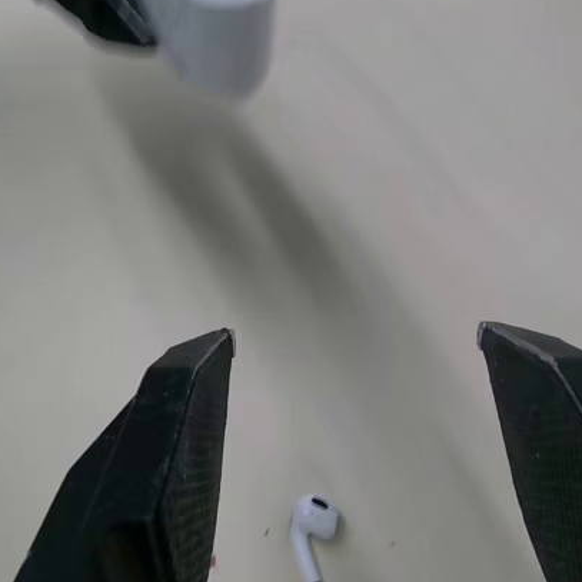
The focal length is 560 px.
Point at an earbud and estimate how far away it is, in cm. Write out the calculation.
Position in the image: (312, 524)
Edges: (300, 571), (322, 497)
Size in pixels = sqrt((322 - 300)^2 + (571 - 497)^2) = 77 px
True size: about 2.4 cm
Depth = focal length * true size / size in pixels = 560 * 2.4 / 77 = 17.5 cm
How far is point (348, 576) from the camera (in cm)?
18.1
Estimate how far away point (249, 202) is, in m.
0.275
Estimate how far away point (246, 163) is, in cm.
28.7
